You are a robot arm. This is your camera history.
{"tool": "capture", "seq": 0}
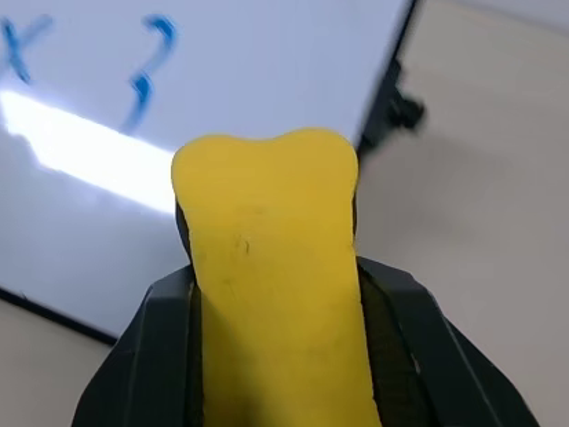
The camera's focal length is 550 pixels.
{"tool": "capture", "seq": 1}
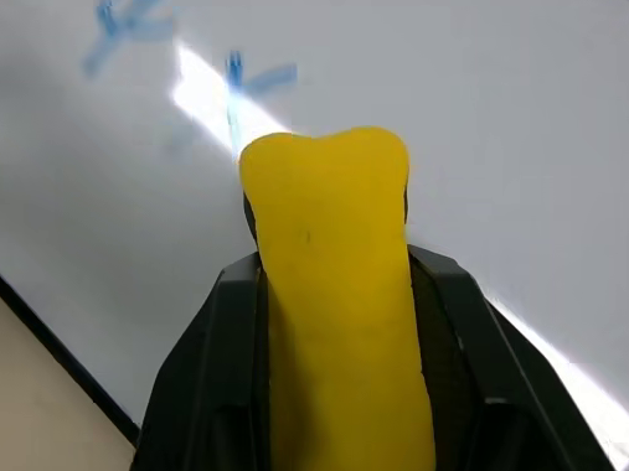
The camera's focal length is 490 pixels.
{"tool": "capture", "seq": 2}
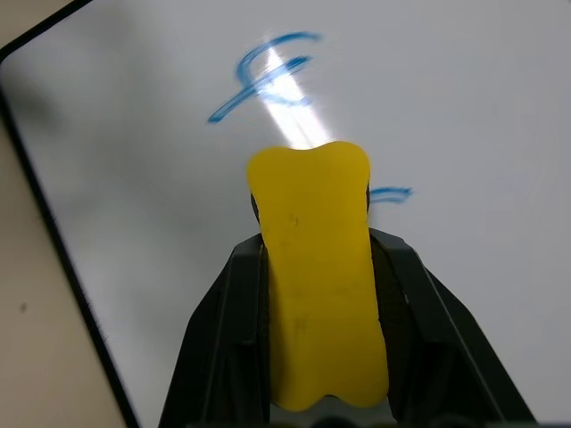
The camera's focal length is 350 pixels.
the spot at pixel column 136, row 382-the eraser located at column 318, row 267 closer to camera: eraser located at column 318, row 267
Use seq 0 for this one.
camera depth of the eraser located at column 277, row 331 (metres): 0.084
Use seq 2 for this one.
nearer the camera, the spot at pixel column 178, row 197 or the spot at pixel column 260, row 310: spot at pixel column 260, row 310
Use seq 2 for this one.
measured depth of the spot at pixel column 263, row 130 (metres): 0.126
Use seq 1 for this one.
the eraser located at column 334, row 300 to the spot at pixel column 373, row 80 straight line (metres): 0.100
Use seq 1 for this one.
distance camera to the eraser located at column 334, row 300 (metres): 0.085
